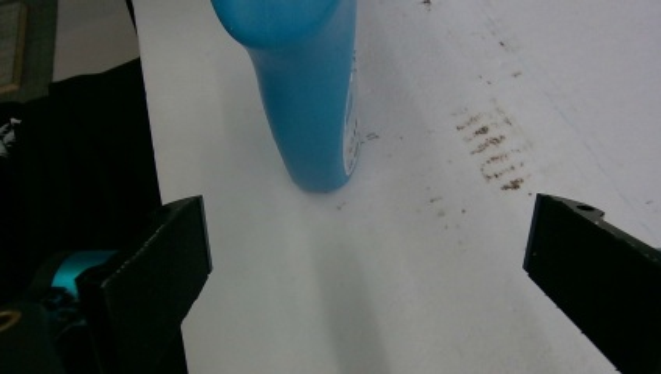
The range from the camera to the bottle seen at (x=307, y=94) is 6 in.
Measured from the camera, point (x=396, y=172) is 10 in away.
Point (x=618, y=136) appears at a camera distance of 9 in.
From the lens, point (x=307, y=158) is about 7 in away.
